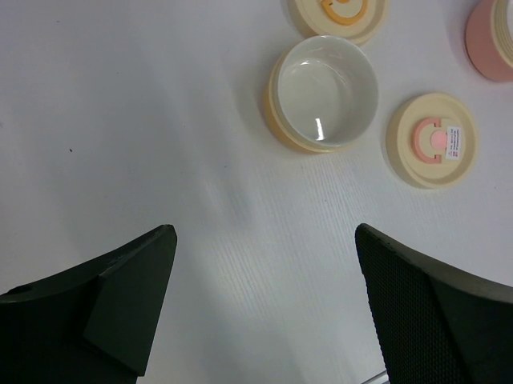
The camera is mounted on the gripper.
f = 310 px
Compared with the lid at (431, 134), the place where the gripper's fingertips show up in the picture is lower.
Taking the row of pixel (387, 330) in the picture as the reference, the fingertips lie above it.
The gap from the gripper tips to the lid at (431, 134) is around 12.3 inches.
